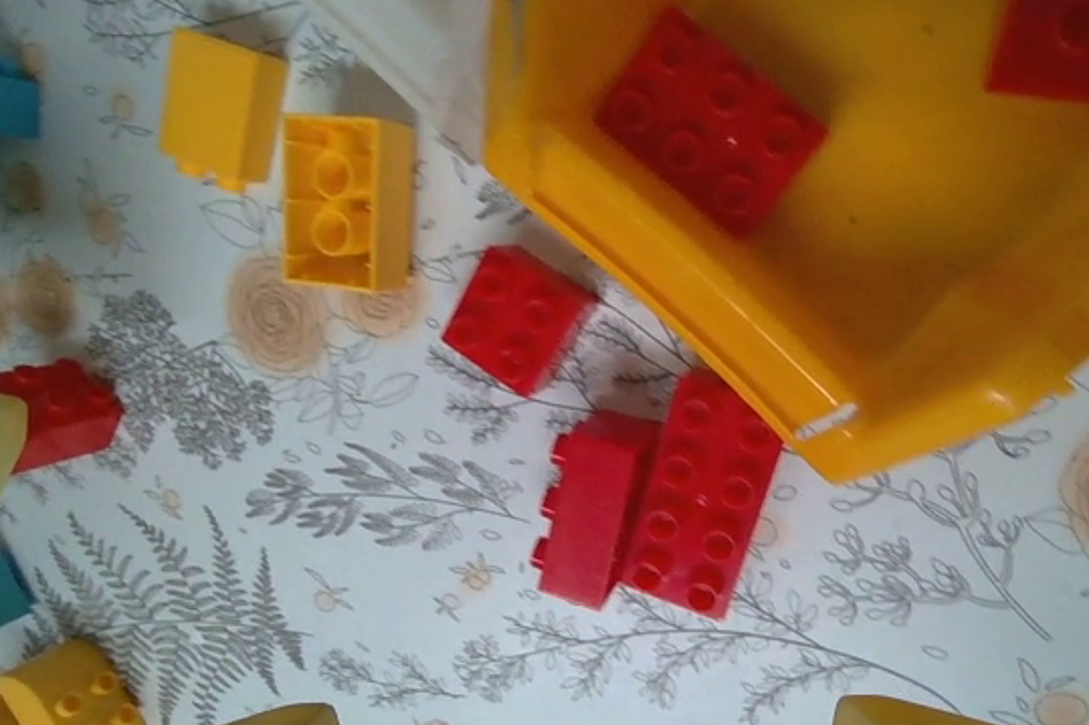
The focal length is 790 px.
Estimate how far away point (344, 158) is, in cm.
22.1
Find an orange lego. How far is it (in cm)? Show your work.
Location: (350, 164)
Opposite edges: (344, 287), (351, 117)
Span in the image = sqrt((351 - 344)**2 + (287 - 117)**2) = 170 px
Physical span ~ 4.7 cm
Distance = focal length * physical span / span in the image = 790 * 4.7 / 170 = 21.8 cm
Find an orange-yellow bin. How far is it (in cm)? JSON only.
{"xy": [968, 235], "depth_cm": 19.3}
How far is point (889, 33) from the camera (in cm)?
18.8
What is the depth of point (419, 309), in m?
0.249
